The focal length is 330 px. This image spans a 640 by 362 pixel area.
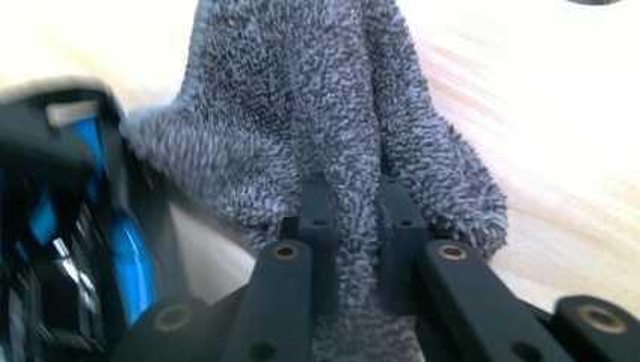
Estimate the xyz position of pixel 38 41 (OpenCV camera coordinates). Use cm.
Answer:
(-13.6, -6.8, 15.9)

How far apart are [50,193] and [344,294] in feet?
0.291

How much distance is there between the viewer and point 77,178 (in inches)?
3.73

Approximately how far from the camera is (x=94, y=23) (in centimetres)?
16.3

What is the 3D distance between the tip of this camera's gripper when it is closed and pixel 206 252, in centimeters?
5.2

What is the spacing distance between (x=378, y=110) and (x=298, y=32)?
3.1 cm

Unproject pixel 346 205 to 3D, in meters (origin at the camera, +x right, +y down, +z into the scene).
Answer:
(0.007, 0.006, 0.078)

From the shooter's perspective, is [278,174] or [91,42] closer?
[278,174]

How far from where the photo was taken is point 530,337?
0.151 feet

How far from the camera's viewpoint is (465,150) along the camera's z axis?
8.9cm

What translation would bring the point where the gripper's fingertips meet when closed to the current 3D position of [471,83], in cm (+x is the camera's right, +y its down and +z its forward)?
(5.8, -5.1, 3.1)

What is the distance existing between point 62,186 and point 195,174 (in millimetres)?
38

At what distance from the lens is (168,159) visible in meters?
0.098

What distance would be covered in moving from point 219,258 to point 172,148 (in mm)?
42

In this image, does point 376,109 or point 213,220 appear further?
point 213,220

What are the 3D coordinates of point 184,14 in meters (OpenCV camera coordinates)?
(-0.067, -0.085, 0.164)

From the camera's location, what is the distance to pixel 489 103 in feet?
0.455

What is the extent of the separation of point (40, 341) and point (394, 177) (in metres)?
0.097

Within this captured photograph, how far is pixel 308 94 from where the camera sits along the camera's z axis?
88 mm

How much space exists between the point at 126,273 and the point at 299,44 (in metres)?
0.077

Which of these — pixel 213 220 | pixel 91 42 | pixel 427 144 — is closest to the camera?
pixel 427 144

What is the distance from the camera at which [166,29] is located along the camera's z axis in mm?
160

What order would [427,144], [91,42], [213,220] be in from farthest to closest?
[91,42] → [213,220] → [427,144]

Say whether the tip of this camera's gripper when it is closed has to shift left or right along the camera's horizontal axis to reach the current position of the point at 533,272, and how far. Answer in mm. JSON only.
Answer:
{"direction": "right", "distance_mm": 64}

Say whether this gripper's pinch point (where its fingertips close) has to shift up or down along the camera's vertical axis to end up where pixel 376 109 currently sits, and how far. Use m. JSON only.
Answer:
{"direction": "up", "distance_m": 0.029}

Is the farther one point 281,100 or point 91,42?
point 91,42

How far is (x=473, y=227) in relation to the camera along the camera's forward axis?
76mm
